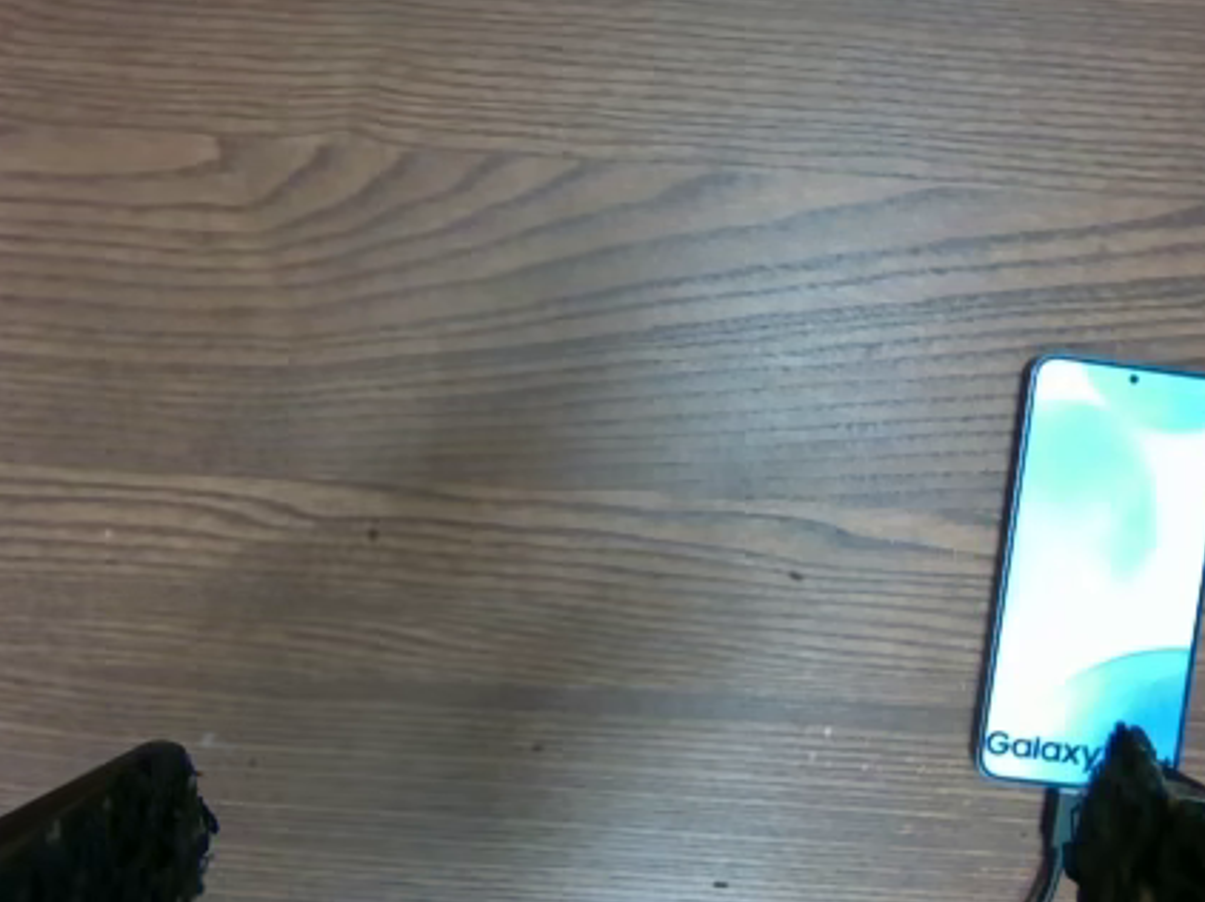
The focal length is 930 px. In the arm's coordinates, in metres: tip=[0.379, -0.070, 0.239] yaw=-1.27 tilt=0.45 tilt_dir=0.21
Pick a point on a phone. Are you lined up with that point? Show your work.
Phone: at (1126, 423)
Spot straight below the gripper: (621, 554)
Offset right in the picture ~ 0.184 m
Offset up in the picture ~ 0.051 m
Picture right, in the arm's axes = (cos(yaw), sin(yaw)) = (cos(-1.27), sin(-1.27)) = (0.296, -0.955)
Picture up, in the arm's axes = (-sin(yaw), cos(yaw)) = (0.955, 0.296)
Move = offset right * picture right + offset up * picture up = 0.184 * (0.296, -0.955) + 0.051 * (0.955, 0.296) = (0.103, -0.161) m
Goal = tip + move = (0.379, -0.070) + (0.103, -0.161) = (0.482, -0.231) m
Distance to move = sqrt(0.103**2 + (-0.161)**2) = 0.191 m
Lined up (within 0.02 m)? 0.191 >= 0.02, so no
